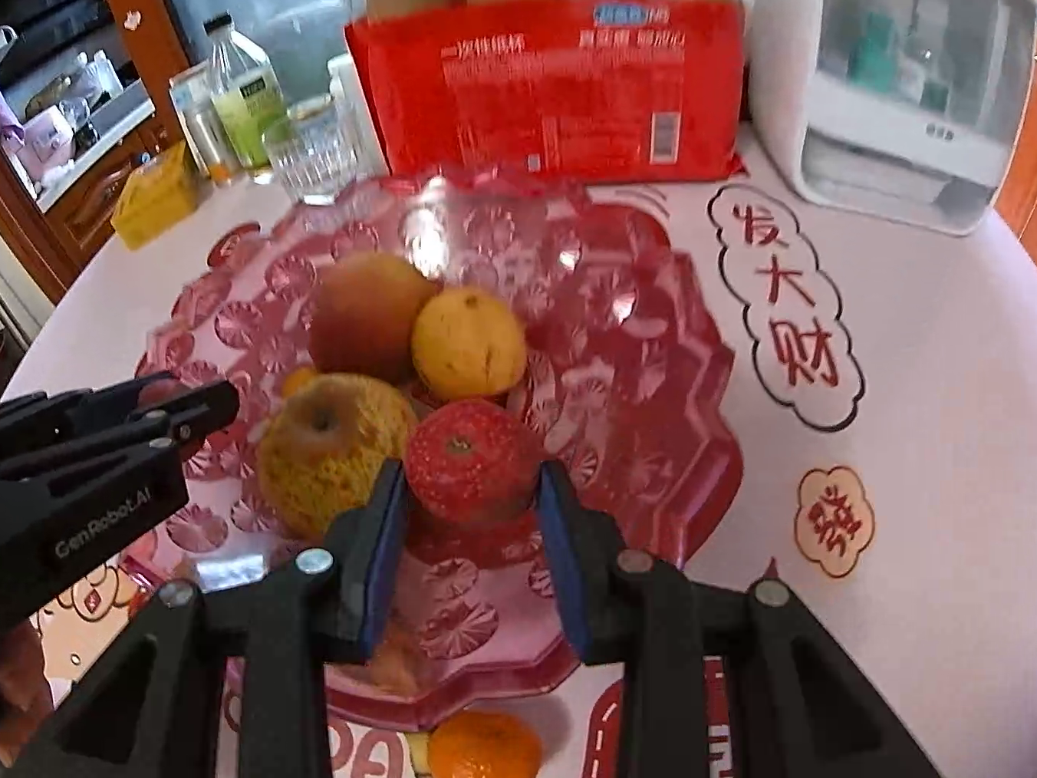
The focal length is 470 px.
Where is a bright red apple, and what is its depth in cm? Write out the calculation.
Location: (470, 459)
Edge pixels: (407, 449), (537, 479)
Apparent span = sqrt((537 - 407)**2 + (479 - 449)**2) = 133 px
Actual span ~ 3.2 cm
Distance from the camera = focal length * actual span / apparent span = 470 * 3.2 / 133 = 11.3 cm
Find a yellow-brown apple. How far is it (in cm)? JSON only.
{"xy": [332, 443], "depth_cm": 16.1}
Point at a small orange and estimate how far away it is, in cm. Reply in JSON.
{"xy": [485, 754], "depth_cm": 11.0}
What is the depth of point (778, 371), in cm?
21.7
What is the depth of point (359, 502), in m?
0.155
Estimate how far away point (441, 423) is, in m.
0.115
